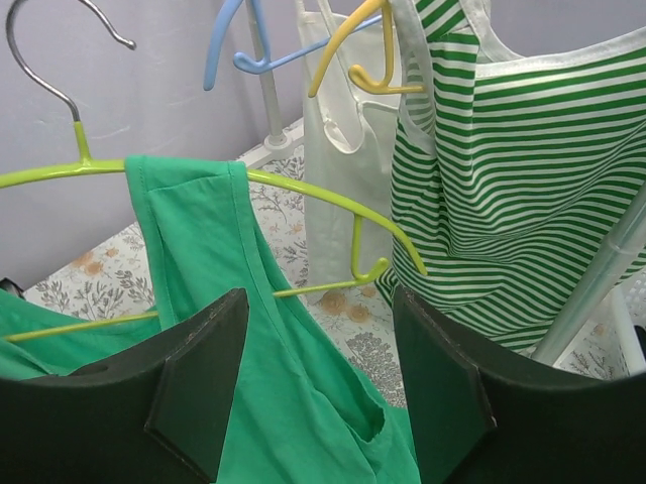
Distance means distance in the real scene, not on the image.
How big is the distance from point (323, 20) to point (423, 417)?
30.0 centimetres

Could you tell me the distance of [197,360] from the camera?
9.1 centimetres

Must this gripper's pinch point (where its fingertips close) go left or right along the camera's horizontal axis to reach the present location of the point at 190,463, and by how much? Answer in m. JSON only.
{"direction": "left", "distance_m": 0.028}

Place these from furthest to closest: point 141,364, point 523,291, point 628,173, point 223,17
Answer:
point 523,291 > point 628,173 > point 223,17 > point 141,364

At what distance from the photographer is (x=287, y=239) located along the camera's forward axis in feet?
2.171

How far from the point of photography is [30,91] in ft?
1.742

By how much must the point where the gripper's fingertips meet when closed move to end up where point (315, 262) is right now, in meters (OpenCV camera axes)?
(-0.009, 0.002, 0.367)

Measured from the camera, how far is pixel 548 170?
0.302 m

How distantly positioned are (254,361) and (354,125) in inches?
9.01

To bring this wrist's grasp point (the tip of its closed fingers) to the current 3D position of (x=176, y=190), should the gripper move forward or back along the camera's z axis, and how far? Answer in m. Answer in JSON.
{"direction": "forward", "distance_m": 0.077}

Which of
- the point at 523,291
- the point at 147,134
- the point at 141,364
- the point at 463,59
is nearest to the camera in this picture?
the point at 141,364

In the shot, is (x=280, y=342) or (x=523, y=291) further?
(x=523, y=291)

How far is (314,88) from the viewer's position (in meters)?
0.278

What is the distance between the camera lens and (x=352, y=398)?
36.1 centimetres

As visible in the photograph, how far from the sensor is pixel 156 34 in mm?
605

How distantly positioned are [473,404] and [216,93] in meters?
0.767

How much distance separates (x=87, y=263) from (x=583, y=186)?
70.3 centimetres

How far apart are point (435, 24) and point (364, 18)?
0.042 meters

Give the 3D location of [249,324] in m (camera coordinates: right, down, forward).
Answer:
(-0.052, 0.055, 0.282)

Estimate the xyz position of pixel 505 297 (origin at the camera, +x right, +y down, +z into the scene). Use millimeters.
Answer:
(208, 59, 451)

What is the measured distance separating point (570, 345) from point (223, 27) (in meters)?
0.540

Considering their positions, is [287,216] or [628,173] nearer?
[628,173]

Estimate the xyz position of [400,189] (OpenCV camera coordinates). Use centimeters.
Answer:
(6.8, -5.1, 35.0)

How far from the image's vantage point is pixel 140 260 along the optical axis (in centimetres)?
65.7

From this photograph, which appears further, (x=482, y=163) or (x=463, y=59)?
(x=482, y=163)

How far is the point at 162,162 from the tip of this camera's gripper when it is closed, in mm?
131

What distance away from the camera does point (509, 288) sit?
0.447 metres
